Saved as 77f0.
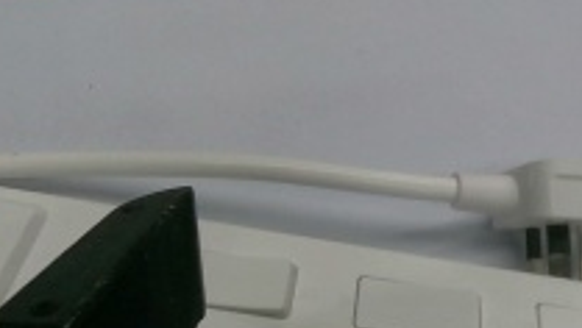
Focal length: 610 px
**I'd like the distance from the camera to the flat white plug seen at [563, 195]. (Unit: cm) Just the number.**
15.1

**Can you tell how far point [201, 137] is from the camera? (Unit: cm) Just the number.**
19.8

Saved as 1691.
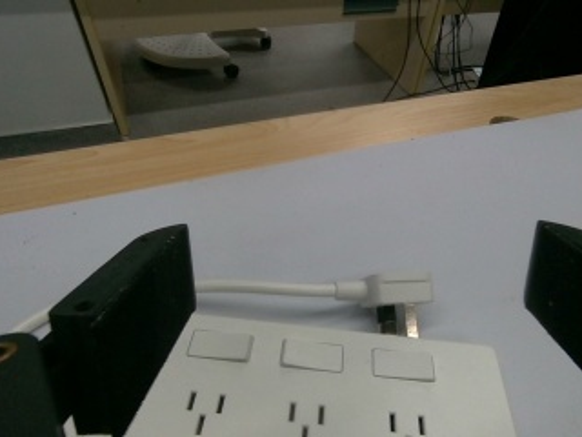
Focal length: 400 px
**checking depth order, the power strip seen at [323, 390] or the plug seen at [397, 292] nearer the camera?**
power strip

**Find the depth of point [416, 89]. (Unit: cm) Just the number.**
158.8

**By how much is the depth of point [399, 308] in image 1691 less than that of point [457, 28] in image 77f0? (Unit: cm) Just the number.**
3.4

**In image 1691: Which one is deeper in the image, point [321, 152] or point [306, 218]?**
point [321, 152]

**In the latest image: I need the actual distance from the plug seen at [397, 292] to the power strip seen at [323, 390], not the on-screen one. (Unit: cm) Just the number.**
6.3

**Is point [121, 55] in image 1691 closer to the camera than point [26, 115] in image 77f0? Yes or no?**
no

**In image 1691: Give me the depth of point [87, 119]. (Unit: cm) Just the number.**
131.9

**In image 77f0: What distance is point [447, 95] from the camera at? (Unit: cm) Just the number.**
22.0

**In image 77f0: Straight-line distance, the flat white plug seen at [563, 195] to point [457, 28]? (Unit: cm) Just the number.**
11.5

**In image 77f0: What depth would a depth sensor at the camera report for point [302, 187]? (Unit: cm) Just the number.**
18.7

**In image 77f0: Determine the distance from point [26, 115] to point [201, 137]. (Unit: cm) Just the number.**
5.3

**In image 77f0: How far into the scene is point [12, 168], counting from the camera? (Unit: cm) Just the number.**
17.4

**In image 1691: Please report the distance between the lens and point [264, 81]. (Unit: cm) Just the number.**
166.5

